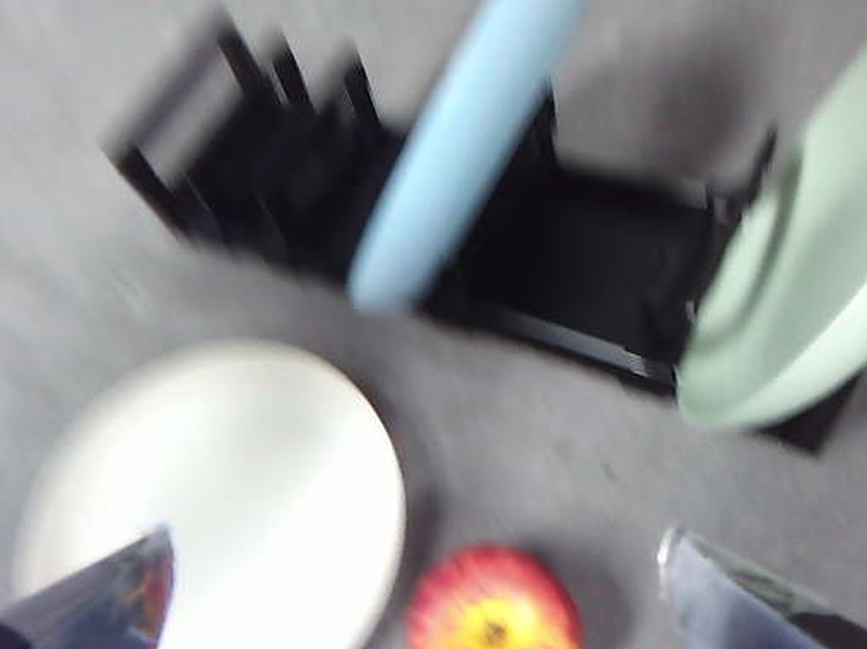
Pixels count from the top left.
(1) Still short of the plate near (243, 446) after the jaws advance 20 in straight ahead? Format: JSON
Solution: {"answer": false}
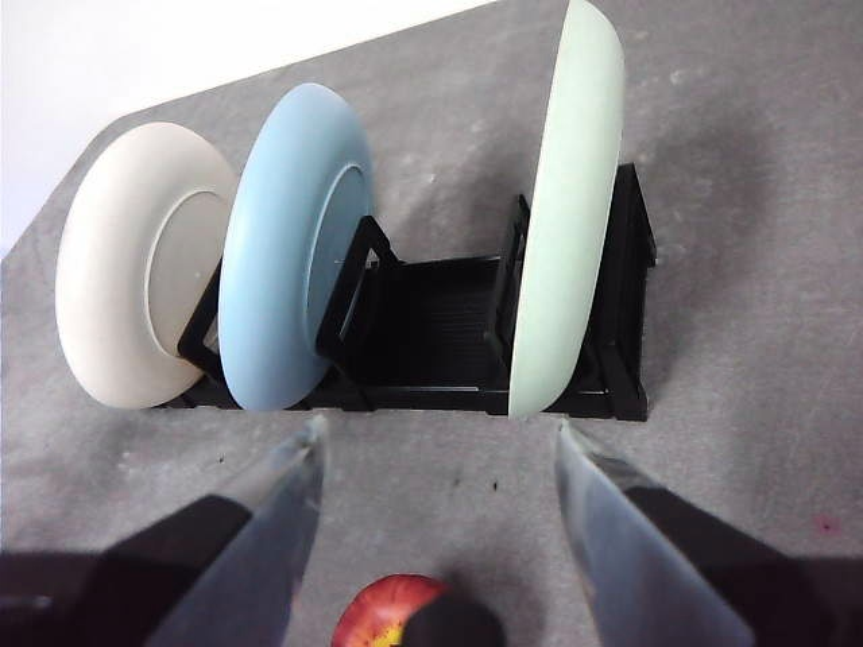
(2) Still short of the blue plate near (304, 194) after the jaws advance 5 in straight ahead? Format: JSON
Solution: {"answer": true}
